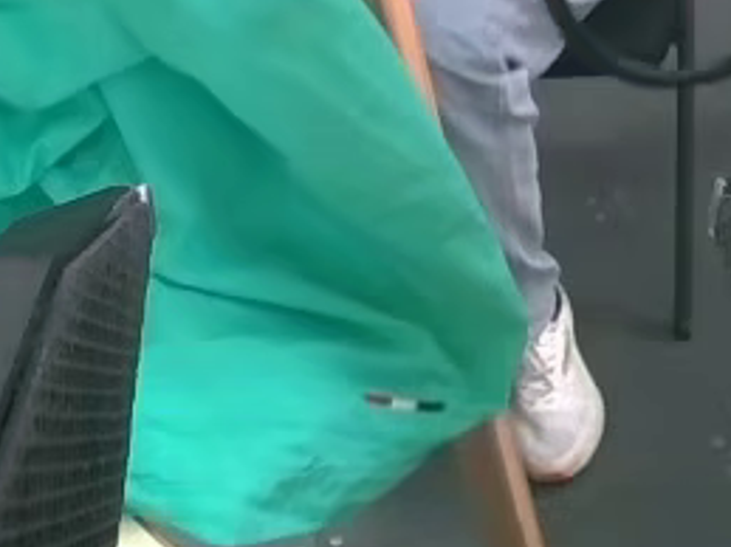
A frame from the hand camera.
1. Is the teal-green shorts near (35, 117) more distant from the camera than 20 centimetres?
Yes.
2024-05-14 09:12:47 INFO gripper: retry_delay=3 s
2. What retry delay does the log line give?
3 s
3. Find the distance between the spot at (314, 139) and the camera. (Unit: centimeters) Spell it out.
Thirty-four centimetres.
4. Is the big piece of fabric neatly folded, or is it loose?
It is loose and creased, hanging over the edge of a surface.
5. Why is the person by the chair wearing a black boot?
The shoe in view is actually a white lace-up sneaker, not a black boot.
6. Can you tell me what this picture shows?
A creased green piece of fabric, possibly shorts, hangs over a wooden edge, with a dark ridged gripper part at the left and a person's leg in greyish jeans and a white sneaker beyond it.
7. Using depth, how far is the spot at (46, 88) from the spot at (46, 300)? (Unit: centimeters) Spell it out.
Twenty-nine centimetres.
